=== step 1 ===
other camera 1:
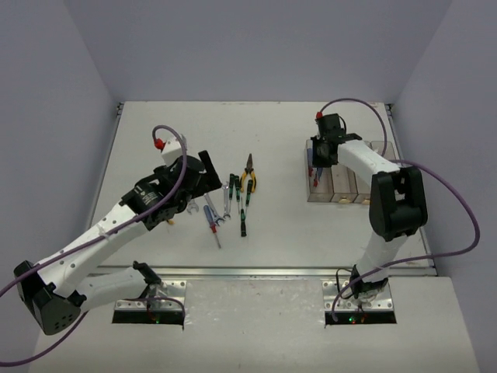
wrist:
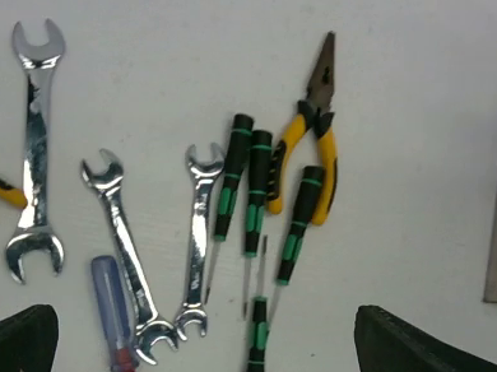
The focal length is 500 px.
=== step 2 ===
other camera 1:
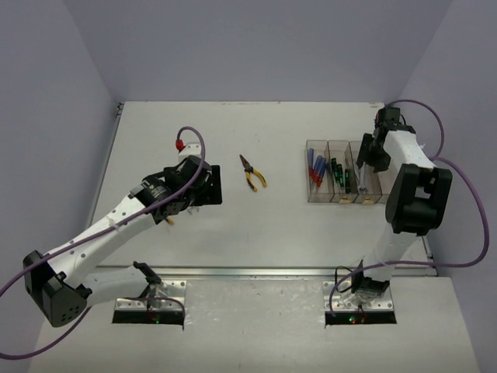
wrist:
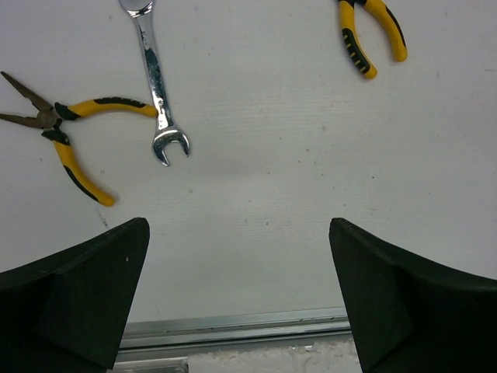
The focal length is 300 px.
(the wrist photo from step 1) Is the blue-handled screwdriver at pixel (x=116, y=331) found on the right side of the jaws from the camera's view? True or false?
false
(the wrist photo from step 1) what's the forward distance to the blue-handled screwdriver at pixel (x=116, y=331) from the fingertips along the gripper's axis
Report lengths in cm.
9.7 centimeters ahead.
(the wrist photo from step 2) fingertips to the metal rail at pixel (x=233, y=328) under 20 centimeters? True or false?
false
